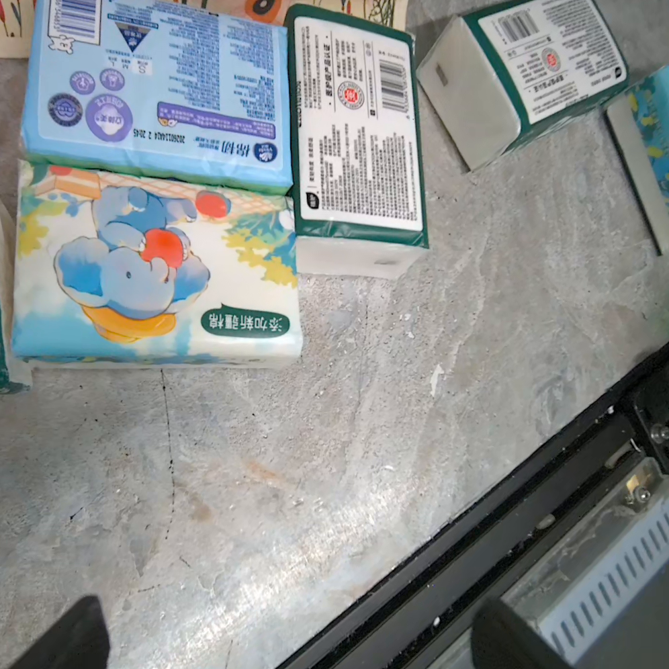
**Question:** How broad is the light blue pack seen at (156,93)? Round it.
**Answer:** 0.13 m.

